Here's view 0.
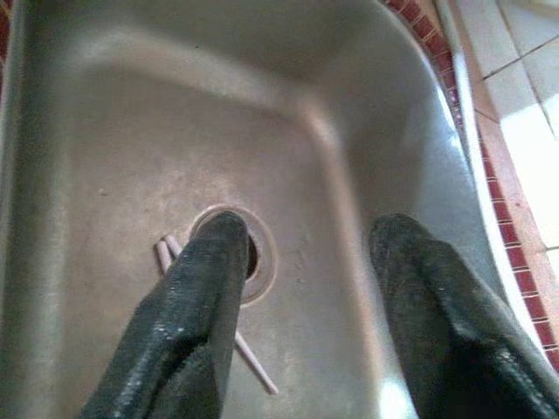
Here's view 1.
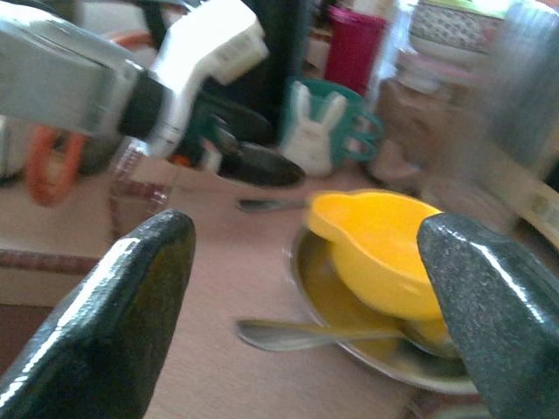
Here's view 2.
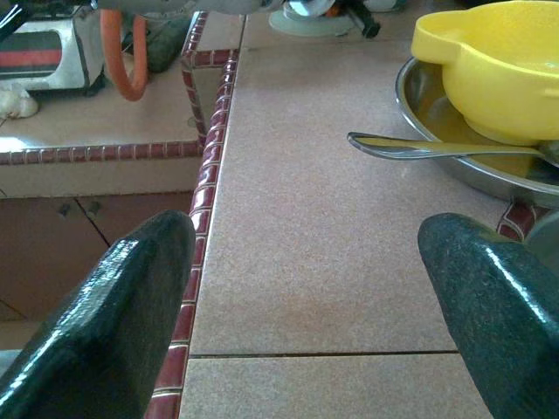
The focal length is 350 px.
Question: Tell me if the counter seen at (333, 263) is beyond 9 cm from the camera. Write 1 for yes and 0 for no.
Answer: 1

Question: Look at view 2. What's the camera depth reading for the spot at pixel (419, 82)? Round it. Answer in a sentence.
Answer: I'd say 24 cm.

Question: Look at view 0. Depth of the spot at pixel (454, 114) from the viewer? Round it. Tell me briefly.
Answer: 32 cm or so.

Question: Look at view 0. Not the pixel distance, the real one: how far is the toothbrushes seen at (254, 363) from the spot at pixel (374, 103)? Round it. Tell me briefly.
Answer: 28 cm or so.

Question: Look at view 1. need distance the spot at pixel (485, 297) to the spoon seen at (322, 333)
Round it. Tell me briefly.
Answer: Roughly 13 cm.

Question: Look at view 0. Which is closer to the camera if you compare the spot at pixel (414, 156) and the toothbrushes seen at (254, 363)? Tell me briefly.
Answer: The toothbrushes seen at (254, 363), it seems.

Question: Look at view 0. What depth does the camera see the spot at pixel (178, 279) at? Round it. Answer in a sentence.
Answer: The camera is 7 cm from the spot at pixel (178, 279).

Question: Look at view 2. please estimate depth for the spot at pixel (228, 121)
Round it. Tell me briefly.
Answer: Looks like 27 cm.

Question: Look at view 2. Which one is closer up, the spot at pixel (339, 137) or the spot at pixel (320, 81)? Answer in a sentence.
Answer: Pretty sure it's the spot at pixel (339, 137).

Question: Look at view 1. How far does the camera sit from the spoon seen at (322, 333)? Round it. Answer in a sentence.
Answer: I'd say 19 cm.

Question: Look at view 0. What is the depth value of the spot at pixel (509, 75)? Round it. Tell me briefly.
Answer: 36 cm or so.

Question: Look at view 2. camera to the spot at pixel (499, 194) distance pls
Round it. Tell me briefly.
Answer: Somewhere near 19 cm.

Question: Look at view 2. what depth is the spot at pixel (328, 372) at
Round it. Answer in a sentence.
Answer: I'd say 14 cm.

